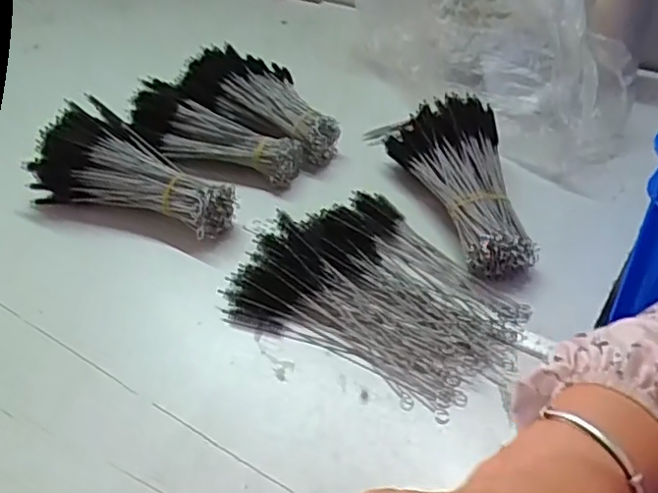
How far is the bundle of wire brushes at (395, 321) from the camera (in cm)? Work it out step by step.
Edge pixels: (253, 239), (516, 367)
Physical size ≈ 24.3 cm
Size in pixels = √((516 − 253)² + (367 − 239)²) = 292 px
Focal length ≈ 640 px
Depth = focal length × physical size ÷ size in pixels = 640 × 24.3 ÷ 292 = 53.3 cm
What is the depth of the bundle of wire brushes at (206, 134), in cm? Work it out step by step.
Edge pixels: (131, 101), (297, 176)
Physical size ≈ 19.4 cm
Size in pixels = √((297 − 131)² + (176 − 101)²) = 182 px
Depth = focal length × physical size ÷ size in pixels = 640 × 19.4 ÷ 182 = 68.2 cm
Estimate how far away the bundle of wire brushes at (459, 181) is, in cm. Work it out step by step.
Edge pixels: (435, 99), (495, 278)
Physical size ≈ 17.8 cm
Size in pixels = √((495 − 435)² + (278 − 99)²) = 189 px
Depth = focal length × physical size ÷ size in pixels = 640 × 17.8 ÷ 189 = 60.3 cm
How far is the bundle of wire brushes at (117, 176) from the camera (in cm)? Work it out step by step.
Edge pixels: (25, 164), (234, 210)
Physical size ≈ 20.8 cm
Size in pixels = √((234 − 25)² + (210 − 164)²) = 214 px
Depth = focal length × physical size ÷ size in pixels = 640 × 20.8 ÷ 214 = 62.2 cm
